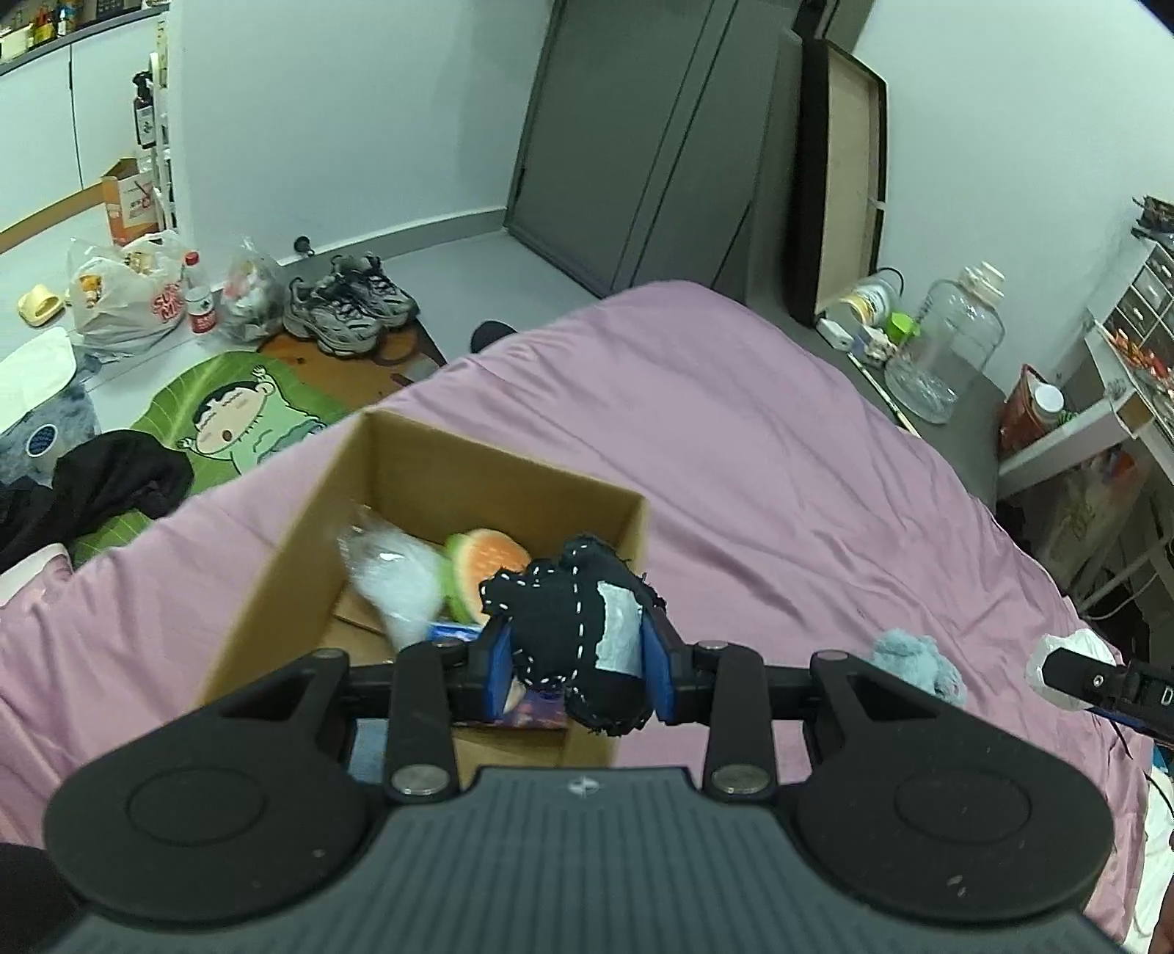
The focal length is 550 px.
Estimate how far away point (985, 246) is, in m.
0.697
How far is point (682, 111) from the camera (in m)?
0.978
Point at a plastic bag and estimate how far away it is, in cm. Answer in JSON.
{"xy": [250, 299], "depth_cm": 92.9}
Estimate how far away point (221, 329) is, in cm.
97.4
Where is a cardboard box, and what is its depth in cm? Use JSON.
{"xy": [438, 485], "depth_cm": 28.7}
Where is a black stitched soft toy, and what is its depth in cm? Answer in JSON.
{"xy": [572, 610], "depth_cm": 13.6}
